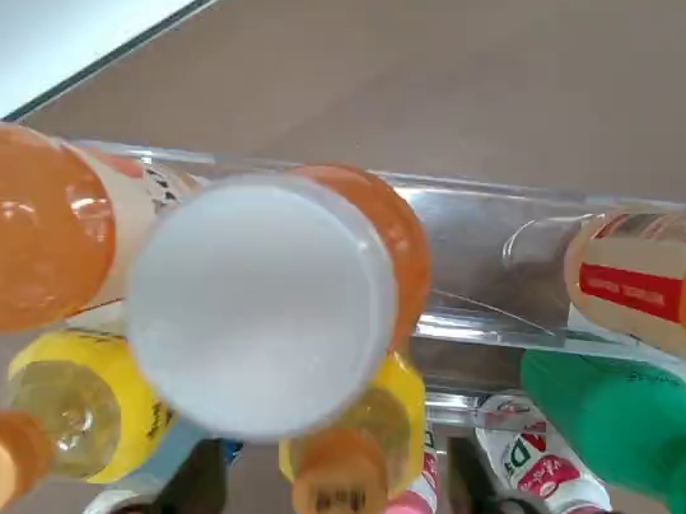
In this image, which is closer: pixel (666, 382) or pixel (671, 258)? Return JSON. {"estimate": "pixel (671, 258)"}
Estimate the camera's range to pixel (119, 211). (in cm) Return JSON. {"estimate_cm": 16.7}
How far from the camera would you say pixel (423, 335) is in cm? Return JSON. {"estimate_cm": 23.9}
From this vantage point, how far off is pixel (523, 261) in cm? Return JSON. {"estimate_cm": 25.4}
